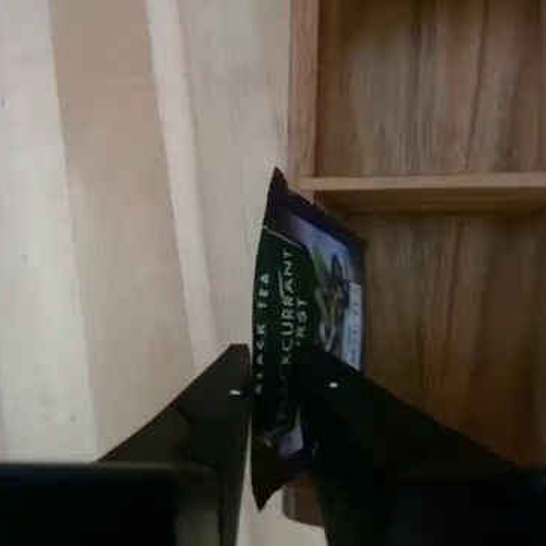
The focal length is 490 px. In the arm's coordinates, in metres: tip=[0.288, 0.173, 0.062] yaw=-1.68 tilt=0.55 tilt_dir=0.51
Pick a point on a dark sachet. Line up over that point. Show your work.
Dark sachet: at (310, 267)
Spot straight below the gripper: (277, 363)
Offset right in the picture ≈ 0.008 m
Offset up in the picture ≈ 0.022 m
Picture right, in the arm's axes = (cos(yaw), sin(yaw)) = (cos(-1.68), sin(-1.68)) = (-0.109, -0.994)
Picture up, in the arm's axes = (-sin(yaw), cos(yaw)) = (0.994, -0.109)
Move = offset right × picture right + offset up × picture up = 0.008 × (-0.109, -0.994) + 0.022 × (0.994, -0.109) = (0.021, -0.010) m
New position = tip + move = (0.288, 0.173) + (0.021, -0.010) = (0.309, 0.163) m
Length of the move = √(0.021² + (-0.010)²) = 0.023 m
Lined up before the move (within 0.02 m)? 0.023 ≥ 0.02, so no
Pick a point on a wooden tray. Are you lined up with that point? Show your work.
Wooden tray: at (458, 93)
Spot straight below the gripper: (277, 363)
Offset right in the picture ≈ 0.046 m
Offset up in the picture ≈ 0.084 m
Picture right, in the arm's axes = (cos(yaw), sin(yaw)) = (cos(-1.68), sin(-1.68)) = (-0.109, -0.994)
Picture up, in the arm's axes = (-sin(yaw), cos(yaw)) = (0.994, -0.109)
Move = offset right × picture right + offset up × picture up = 0.046 × (-0.109, -0.994) + 0.084 × (0.994, -0.109) = (0.078, -0.055) m
New position = tip + move = (0.288, 0.173) + (0.078, -0.055) = (0.366, 0.118) m
Length of the move = √(0.078² + (-0.055)²) = 0.095 m
Lined up (within 0.02 m)? 0.095 ≥ 0.02, so no
